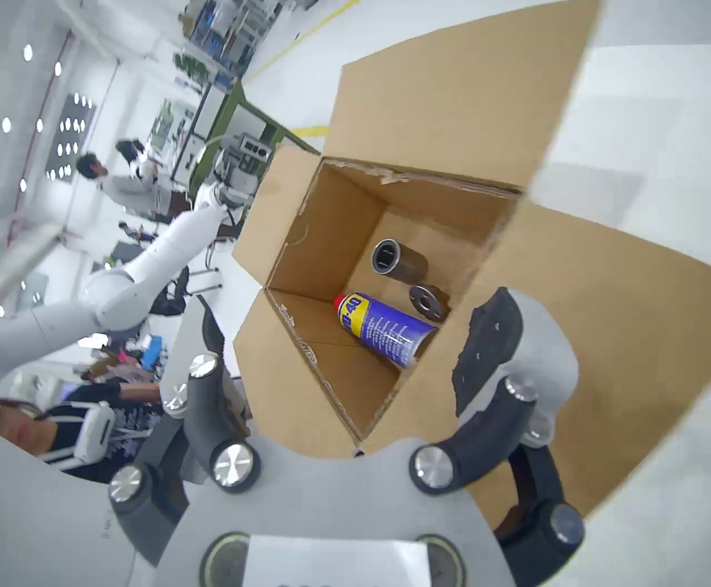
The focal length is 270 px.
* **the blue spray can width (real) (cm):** 6.5
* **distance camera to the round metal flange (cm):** 34.8
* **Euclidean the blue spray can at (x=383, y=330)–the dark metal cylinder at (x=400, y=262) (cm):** 9.3
